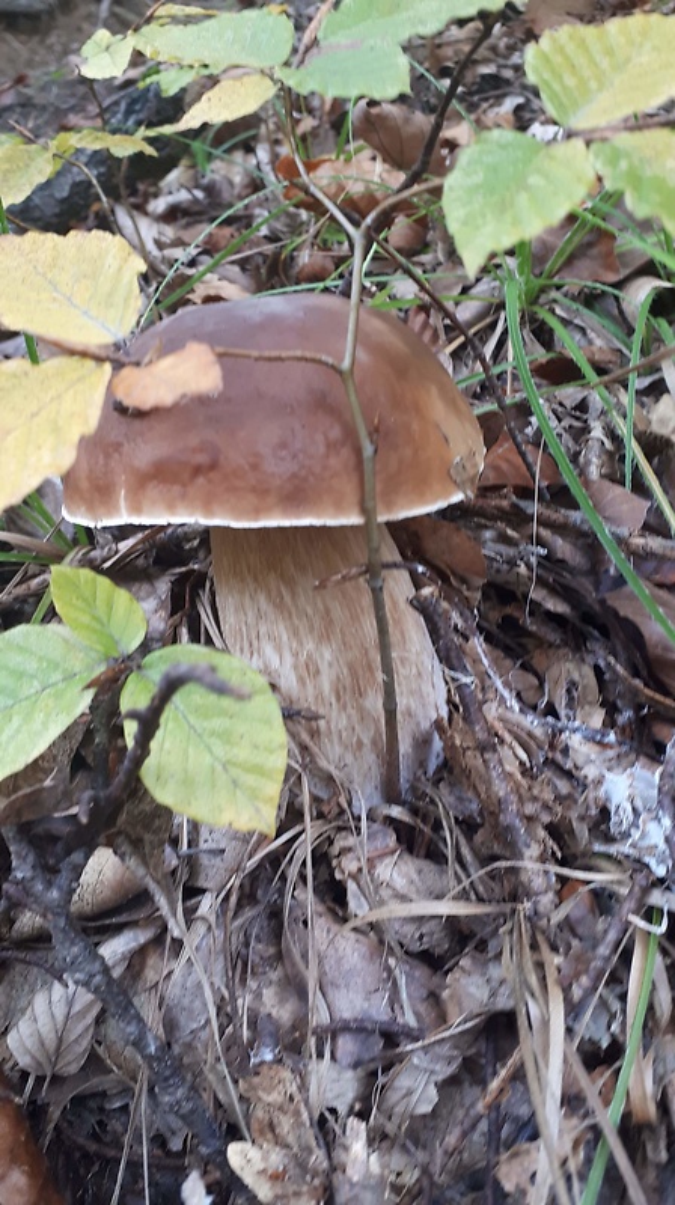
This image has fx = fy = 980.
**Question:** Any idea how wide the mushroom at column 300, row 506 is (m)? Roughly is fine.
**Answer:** About 0.13 metres, judging by the image.

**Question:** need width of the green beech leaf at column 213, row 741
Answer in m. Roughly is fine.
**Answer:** I'd estimate 0.05 metres.

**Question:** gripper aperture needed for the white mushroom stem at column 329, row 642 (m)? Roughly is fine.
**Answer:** My estimate is 0.06 metres.

